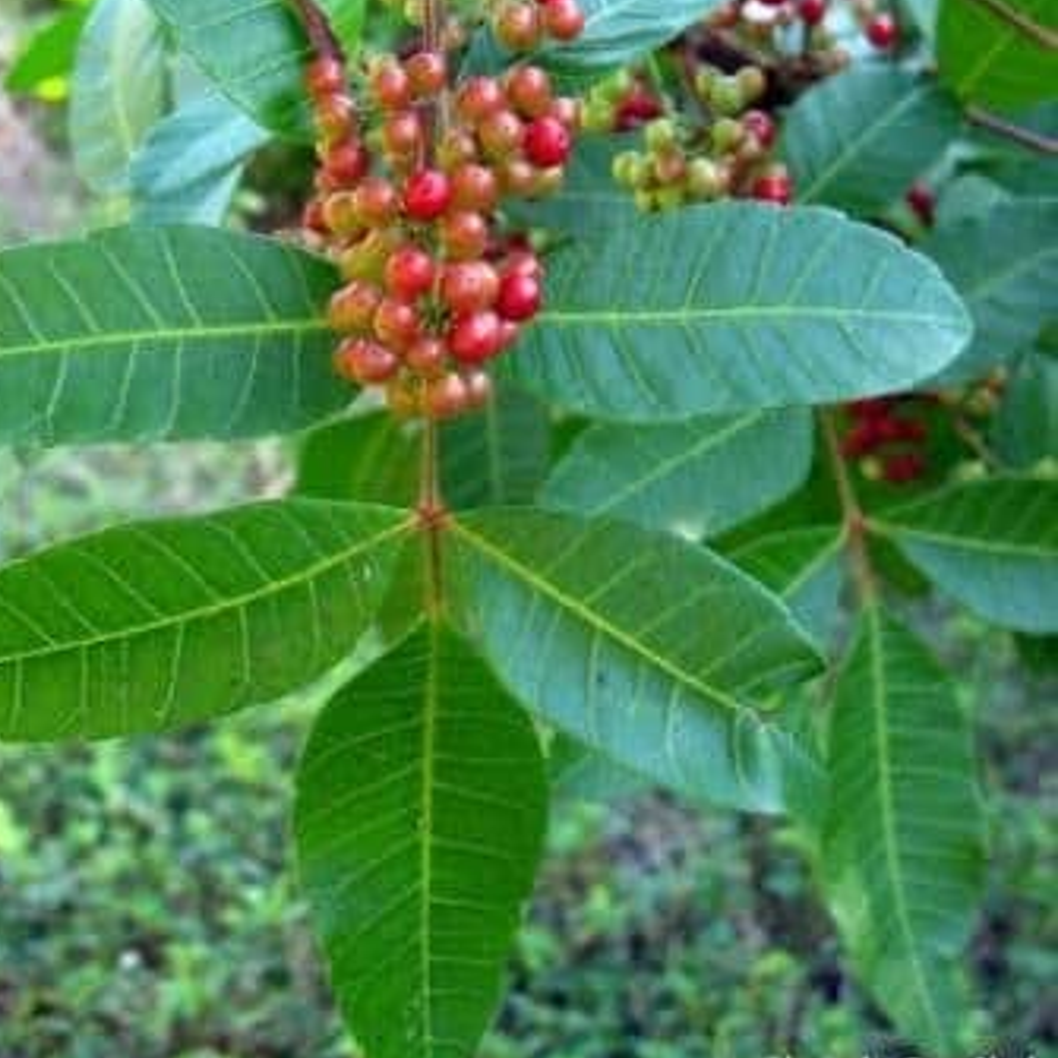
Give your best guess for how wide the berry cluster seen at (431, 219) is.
2.3 cm
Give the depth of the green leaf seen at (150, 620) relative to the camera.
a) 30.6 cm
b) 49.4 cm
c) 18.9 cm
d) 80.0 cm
a) 30.6 cm
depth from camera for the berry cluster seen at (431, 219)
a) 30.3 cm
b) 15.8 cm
a) 30.3 cm
